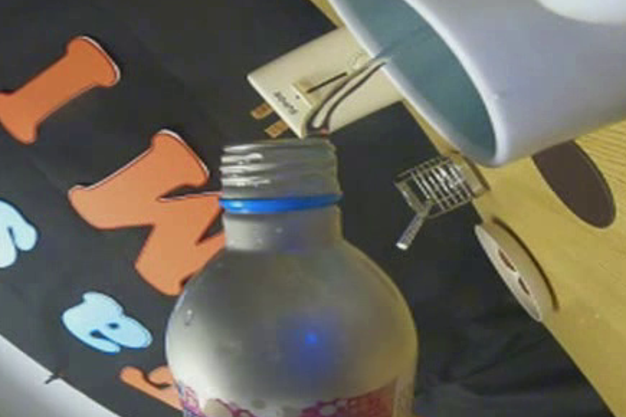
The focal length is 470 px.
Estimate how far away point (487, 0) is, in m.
0.07
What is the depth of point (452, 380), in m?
1.21
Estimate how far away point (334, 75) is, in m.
0.47
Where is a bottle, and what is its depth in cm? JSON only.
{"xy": [292, 332], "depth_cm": 9.9}
